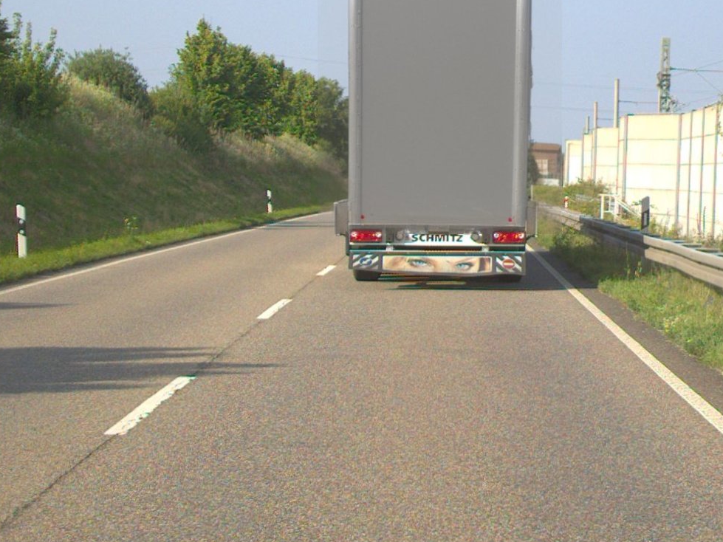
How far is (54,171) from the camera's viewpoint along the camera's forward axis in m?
64.5

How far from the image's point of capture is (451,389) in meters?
18.0

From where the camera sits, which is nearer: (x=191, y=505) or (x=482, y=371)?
(x=191, y=505)

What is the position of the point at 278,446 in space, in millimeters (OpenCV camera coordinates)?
(-466, 983, 14325)

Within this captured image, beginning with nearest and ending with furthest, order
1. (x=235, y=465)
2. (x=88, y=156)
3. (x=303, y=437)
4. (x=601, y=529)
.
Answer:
(x=601, y=529) → (x=235, y=465) → (x=303, y=437) → (x=88, y=156)

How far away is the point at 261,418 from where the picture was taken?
15.9 metres

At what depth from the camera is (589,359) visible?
21058mm

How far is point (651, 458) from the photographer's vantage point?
13.6 meters

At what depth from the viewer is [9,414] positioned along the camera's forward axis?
16120 mm

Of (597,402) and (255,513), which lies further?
(597,402)

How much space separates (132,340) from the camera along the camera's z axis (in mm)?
23014

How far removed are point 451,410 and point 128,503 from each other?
16.2 feet

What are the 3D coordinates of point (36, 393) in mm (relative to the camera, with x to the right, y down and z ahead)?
(-2236, 834, 17579)

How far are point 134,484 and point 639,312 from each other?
16168 mm

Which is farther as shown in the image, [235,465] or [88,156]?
[88,156]

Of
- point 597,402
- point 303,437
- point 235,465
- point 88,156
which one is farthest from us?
point 88,156

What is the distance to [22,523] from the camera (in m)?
11.0

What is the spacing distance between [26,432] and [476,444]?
8.74 ft

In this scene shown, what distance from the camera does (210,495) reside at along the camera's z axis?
39.9ft

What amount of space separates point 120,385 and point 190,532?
7341mm

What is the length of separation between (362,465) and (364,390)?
4701 mm

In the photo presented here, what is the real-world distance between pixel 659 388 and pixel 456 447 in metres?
4.23

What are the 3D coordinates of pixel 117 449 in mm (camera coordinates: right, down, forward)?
(-1346, 977, 14081)
